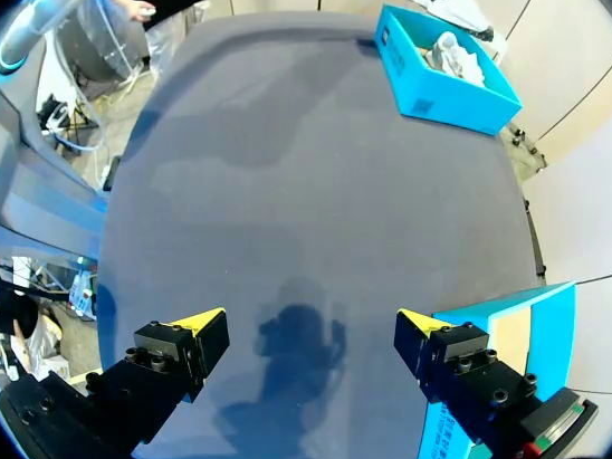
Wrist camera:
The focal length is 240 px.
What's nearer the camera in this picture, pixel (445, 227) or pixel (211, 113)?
Pixel (445, 227).
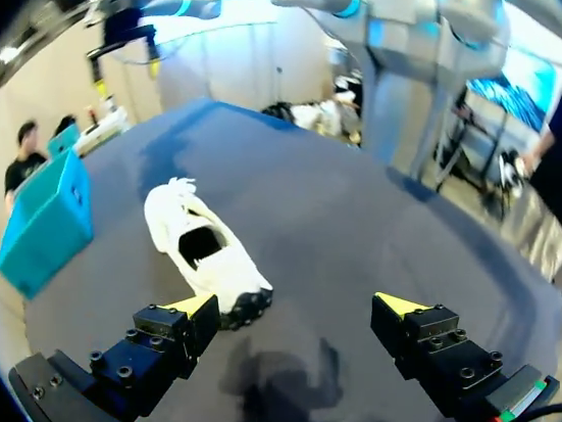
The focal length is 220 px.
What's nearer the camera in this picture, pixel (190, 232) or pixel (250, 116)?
Pixel (190, 232).
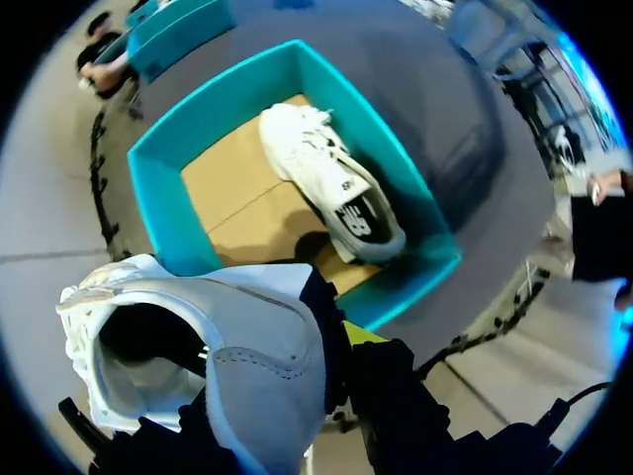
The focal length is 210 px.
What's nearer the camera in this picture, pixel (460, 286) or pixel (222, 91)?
Pixel (222, 91).
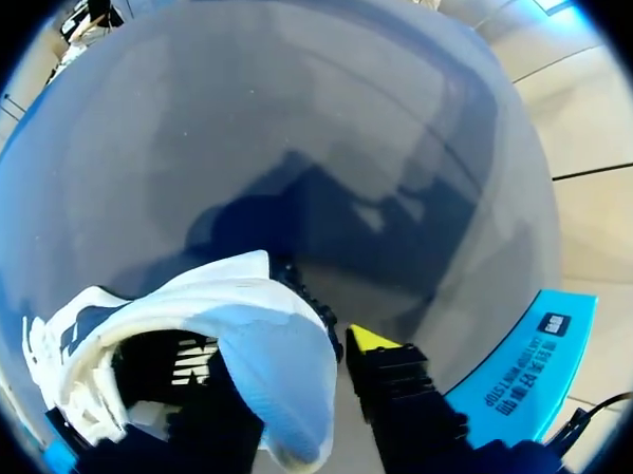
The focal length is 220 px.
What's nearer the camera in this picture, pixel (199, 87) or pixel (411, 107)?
Pixel (199, 87).
